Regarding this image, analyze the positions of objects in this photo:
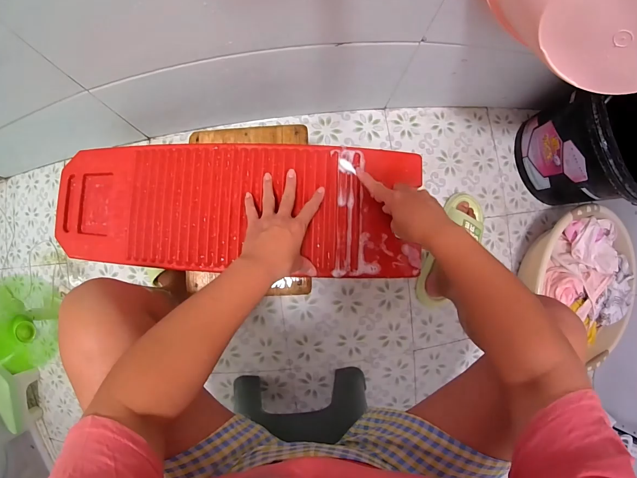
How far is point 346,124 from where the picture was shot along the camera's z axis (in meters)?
0.777

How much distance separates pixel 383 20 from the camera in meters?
0.427

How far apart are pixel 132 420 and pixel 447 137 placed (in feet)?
2.805

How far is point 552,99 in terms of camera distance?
0.621 meters

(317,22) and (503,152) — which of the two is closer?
(317,22)

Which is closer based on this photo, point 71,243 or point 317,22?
point 317,22

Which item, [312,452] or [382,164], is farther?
[382,164]

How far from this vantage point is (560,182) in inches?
25.79

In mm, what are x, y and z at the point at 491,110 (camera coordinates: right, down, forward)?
(491, -359, 810)

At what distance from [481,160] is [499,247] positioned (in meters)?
0.235

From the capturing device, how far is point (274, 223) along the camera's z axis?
420 mm

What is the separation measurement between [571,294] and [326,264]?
612 millimetres

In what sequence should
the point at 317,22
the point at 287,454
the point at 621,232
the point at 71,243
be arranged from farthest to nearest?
1. the point at 621,232
2. the point at 71,243
3. the point at 317,22
4. the point at 287,454

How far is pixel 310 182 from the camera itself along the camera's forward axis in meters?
0.488

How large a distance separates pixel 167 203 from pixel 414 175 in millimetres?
387

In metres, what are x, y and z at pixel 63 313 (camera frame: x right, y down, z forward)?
(-0.272, 0.084, 0.277)

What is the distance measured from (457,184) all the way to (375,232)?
0.417 meters

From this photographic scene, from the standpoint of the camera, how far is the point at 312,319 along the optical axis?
0.765 m

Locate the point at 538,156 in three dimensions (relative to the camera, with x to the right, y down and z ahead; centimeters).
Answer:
(55.6, -20.0, 69.7)

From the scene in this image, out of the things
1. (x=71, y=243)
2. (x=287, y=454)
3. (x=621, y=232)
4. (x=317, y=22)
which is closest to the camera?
(x=287, y=454)

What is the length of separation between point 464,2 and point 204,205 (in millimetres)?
495

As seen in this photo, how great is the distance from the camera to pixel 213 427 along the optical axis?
349 mm

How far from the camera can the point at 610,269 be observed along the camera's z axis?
1.981 feet
